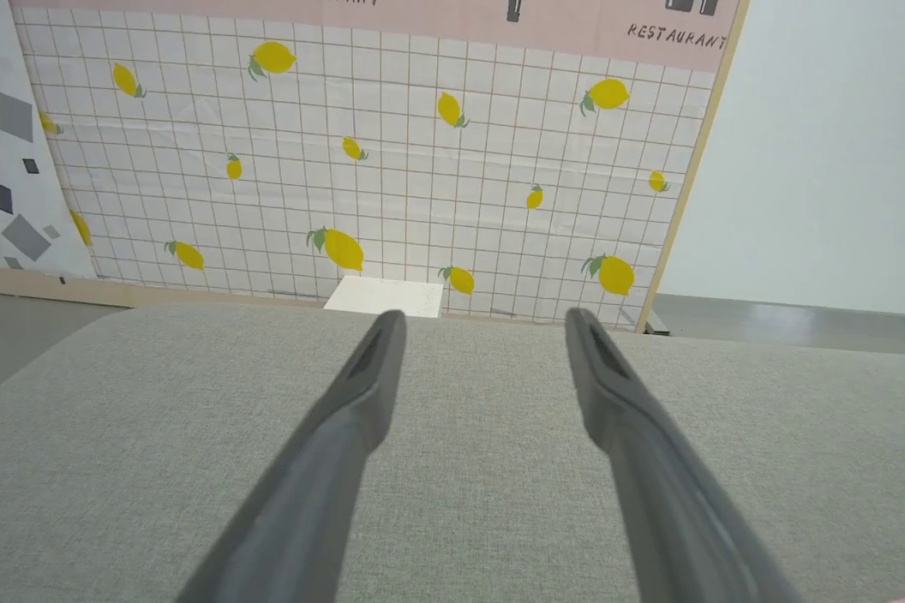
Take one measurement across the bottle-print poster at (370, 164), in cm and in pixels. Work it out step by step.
Real size: about 123.5 cm
Edges: (56, 164), (687, 164)
Size in the image = 687 - 56 = 631 px
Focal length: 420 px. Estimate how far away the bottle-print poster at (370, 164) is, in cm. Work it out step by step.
Depth = focal length * real size / size in the image = 420 * 123.5 / 631 = 82.2 cm
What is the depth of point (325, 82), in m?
0.729
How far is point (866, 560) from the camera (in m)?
0.212
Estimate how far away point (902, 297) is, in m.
1.107
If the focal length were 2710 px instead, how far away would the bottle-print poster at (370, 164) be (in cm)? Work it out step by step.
Depth = focal length * real size / size in the image = 2710 * 123.5 / 631 = 530.4 cm
